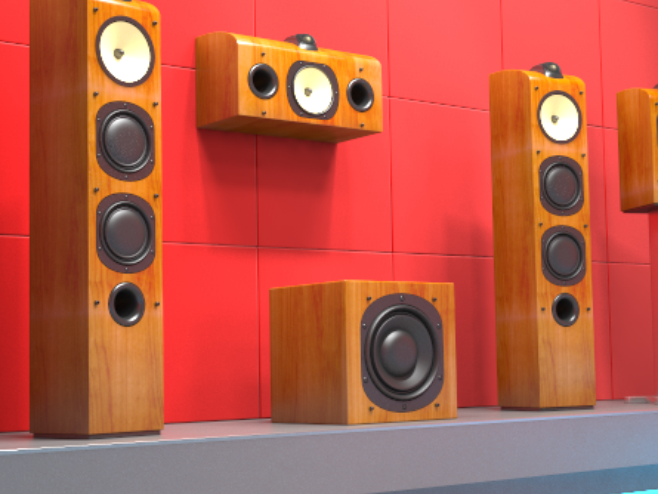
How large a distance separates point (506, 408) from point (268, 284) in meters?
0.81

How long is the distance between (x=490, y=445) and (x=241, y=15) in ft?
4.89

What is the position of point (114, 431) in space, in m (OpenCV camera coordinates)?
(-0.47, 0.41, 2.94)

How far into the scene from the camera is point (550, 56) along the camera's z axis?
464 cm

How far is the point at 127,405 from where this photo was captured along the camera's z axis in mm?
2977

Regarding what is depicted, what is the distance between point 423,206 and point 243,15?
852mm

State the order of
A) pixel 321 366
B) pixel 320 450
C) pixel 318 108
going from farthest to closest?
pixel 318 108, pixel 321 366, pixel 320 450

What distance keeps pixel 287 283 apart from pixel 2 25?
108 centimetres

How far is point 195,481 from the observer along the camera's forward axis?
2785 mm

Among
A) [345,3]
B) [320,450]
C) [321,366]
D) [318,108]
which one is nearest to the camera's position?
[320,450]

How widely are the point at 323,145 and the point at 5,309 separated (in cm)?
111

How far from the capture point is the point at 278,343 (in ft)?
11.5

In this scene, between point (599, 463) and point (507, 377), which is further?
point (507, 377)

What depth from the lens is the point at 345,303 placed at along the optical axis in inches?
129

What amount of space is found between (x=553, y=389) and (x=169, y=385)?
110 cm

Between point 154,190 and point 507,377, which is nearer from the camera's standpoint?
point 154,190

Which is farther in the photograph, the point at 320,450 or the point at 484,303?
the point at 484,303

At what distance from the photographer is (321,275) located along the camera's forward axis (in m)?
3.98

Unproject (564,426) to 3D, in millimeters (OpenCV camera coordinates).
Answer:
(622, 476, 3428)

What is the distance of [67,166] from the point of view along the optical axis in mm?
3007

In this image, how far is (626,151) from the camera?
431 cm

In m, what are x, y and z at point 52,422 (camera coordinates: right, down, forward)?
(-0.62, 0.39, 3.00)

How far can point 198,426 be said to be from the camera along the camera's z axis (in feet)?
11.2
